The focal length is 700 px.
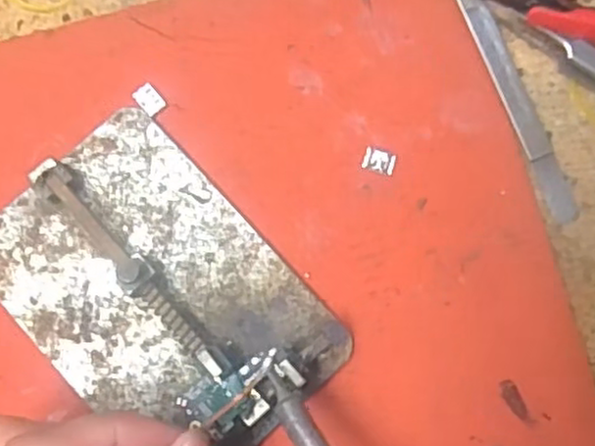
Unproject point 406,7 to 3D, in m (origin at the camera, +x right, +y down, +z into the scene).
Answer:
(0.039, -0.077, 0.254)

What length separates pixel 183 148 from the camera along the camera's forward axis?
245 millimetres

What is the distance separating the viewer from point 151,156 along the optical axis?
24.5 centimetres

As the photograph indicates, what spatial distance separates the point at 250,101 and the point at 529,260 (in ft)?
0.368

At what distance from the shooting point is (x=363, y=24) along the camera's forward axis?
0.255 metres

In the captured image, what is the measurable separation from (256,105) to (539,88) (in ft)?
0.338

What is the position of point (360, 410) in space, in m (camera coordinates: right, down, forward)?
(0.021, 0.063, 0.230)

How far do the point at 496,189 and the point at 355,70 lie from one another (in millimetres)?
66

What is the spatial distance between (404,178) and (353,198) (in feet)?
0.063

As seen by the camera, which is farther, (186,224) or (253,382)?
(186,224)

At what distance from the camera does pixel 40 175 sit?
23.1cm

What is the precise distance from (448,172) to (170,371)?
0.386 ft

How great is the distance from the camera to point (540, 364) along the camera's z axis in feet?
0.762

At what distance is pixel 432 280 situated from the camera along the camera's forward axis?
0.238 metres

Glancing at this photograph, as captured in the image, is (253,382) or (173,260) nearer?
(253,382)

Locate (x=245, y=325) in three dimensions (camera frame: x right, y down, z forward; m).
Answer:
(-0.017, 0.035, 0.233)

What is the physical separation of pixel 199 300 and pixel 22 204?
0.232 ft

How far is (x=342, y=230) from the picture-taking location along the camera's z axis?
0.795 ft

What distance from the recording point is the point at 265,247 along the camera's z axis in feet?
0.782

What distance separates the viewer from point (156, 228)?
9.44 inches
